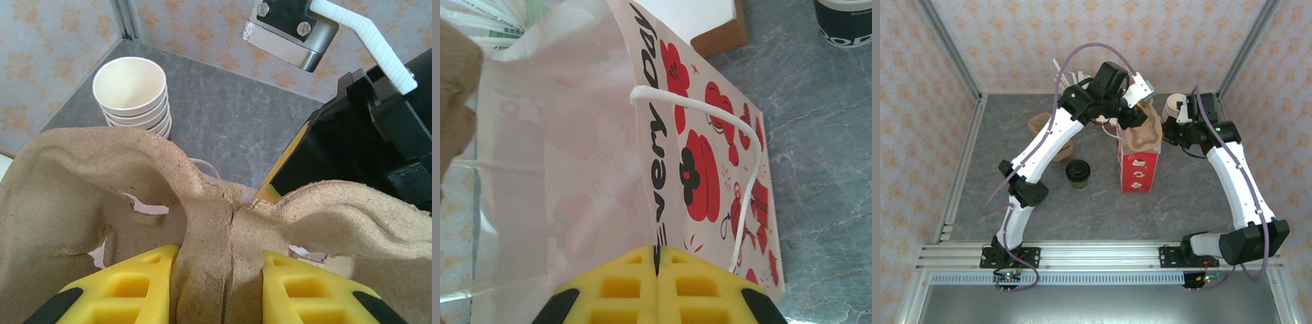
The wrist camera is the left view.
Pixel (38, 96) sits 51 cm from the camera.
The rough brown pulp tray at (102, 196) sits 12 cm from the camera.
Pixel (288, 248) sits 10 cm from the camera.
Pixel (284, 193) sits 14 cm from the camera.
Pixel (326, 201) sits 8 cm from the camera.
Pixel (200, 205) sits 8 cm from the camera.
